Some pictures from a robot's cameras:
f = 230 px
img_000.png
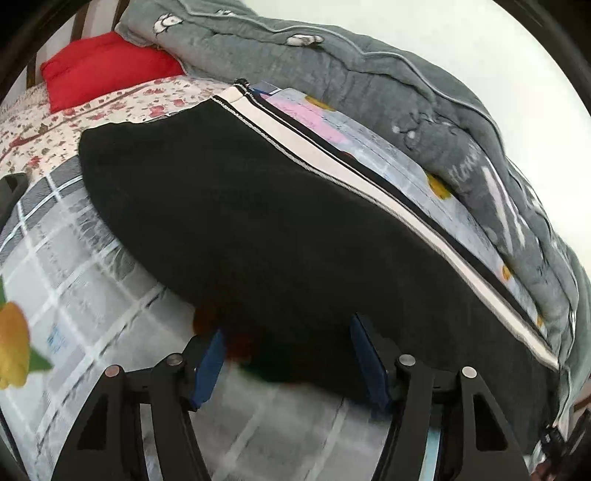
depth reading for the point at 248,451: 7 centimeters
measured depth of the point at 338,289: 12 centimeters
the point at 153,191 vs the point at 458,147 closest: The point at 153,191
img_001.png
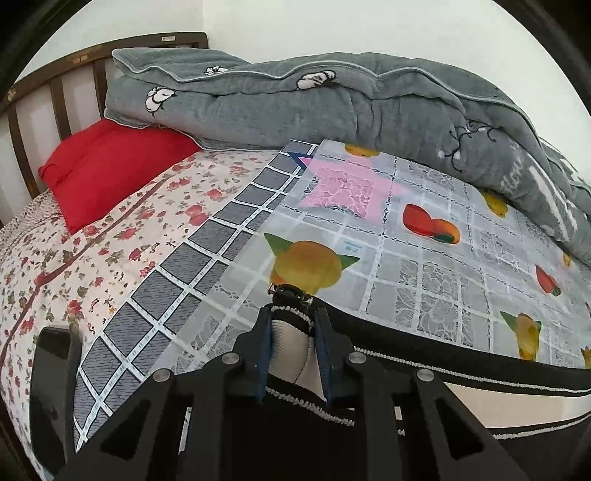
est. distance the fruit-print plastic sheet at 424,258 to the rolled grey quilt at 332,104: 28 centimeters
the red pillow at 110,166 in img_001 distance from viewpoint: 26 centimeters
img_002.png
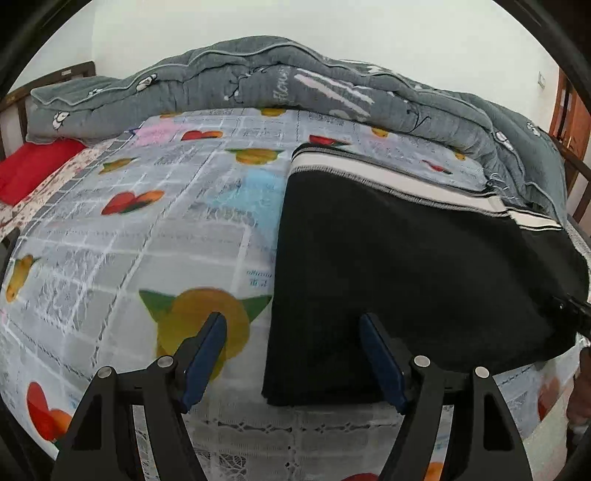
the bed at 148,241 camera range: 16 centimeters
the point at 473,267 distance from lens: 14 centimeters
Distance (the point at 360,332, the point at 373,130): 48 centimeters
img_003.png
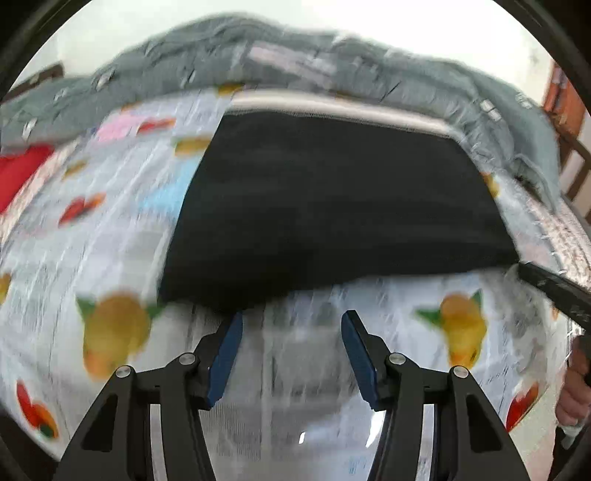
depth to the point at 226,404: 10 centimeters
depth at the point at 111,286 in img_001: 16 centimeters
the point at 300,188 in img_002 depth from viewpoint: 18 centimeters
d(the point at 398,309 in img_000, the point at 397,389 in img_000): 7 centimeters
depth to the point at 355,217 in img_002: 16 centimeters
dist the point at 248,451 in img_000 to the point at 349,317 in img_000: 9 centimeters
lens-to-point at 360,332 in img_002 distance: 11 centimeters
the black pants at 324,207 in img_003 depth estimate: 14 centimeters
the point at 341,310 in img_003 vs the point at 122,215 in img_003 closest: The point at 341,310 in img_003
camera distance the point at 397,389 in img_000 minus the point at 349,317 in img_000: -5 centimeters
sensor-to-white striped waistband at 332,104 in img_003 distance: 24 centimeters
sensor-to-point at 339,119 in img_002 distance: 42 centimeters
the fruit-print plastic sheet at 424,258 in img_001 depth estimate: 19 centimeters
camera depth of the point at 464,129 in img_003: 38 centimeters
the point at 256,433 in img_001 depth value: 9 centimeters
